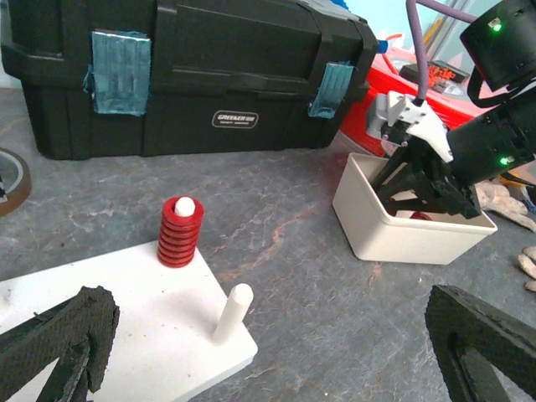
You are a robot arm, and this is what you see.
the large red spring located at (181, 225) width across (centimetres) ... 2.9
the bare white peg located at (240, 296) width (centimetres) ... 1.3
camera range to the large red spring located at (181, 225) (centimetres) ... 24.1
